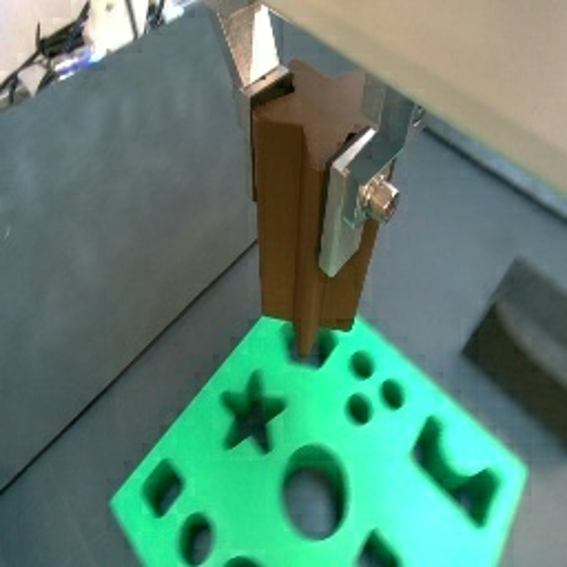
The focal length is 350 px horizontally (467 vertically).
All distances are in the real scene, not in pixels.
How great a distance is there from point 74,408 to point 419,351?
1.156ft

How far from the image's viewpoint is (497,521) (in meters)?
0.251

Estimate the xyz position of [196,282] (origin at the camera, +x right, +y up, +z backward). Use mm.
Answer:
(-92, 3, -395)

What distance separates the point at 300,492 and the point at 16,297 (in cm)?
28.1

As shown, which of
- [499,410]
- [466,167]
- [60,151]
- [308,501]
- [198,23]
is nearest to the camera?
[308,501]

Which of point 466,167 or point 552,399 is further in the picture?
point 466,167

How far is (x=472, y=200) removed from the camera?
476 millimetres

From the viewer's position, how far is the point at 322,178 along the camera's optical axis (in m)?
0.115

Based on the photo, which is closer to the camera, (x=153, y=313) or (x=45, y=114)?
(x=45, y=114)

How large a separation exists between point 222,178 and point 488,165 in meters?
0.384

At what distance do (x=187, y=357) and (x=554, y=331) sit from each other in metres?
0.393

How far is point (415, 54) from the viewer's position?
0.217 ft

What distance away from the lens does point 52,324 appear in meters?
0.319

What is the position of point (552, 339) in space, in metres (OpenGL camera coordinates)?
(0.294, -0.043, -0.367)

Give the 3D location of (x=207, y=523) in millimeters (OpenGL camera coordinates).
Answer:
(-56, -142, -275)

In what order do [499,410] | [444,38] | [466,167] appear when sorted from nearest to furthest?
[444,38], [499,410], [466,167]

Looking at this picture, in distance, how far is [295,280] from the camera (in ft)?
0.536

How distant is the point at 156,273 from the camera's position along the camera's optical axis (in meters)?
0.371

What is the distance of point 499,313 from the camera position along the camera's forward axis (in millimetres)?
313

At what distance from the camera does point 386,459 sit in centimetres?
27.2

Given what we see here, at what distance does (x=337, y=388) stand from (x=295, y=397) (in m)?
0.037

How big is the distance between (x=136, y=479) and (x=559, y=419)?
369mm

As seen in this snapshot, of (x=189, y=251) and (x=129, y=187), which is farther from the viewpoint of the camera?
(x=189, y=251)
